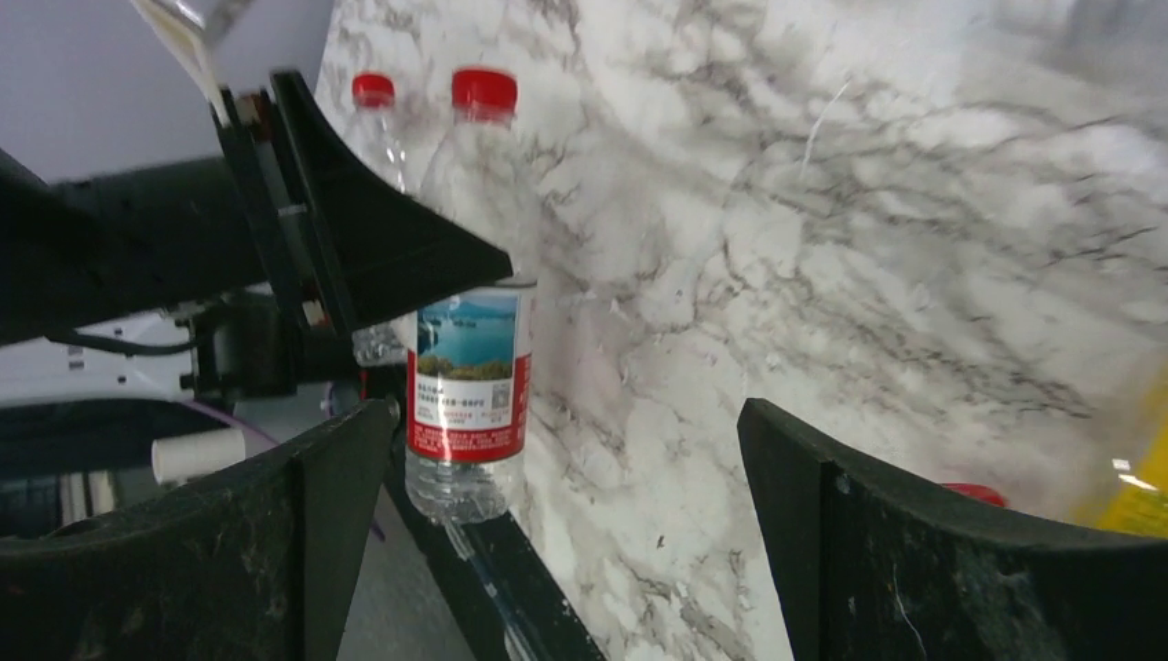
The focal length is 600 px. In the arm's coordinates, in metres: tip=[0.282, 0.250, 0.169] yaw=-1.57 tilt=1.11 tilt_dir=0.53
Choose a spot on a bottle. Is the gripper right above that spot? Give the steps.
Bottle: pixel (473, 331)
Going straight down, the gripper lands at: (823, 377)
Error right in the image ≈ -0.131 m
Error up in the image ≈ 0.021 m
Image right, in the arm's axes = (cos(yaw), sin(yaw)) = (cos(-1.57), sin(-1.57)) = (0.001, -1.000)
Image up, in the arm's axes = (-sin(yaw), cos(yaw)) = (1.000, 0.001)
Move = error right · image right + error up · image up = -0.131 · (0.001, -1.000) + 0.021 · (1.000, 0.001) = (0.021, 0.131) m
Goal = tip + move = (0.282, 0.250) + (0.021, 0.131) = (0.303, 0.381) m
Distance to move = √(0.021² + 0.131²) = 0.133 m
Lined up (within 0.02 m)? 0.133 ≥ 0.02, so no
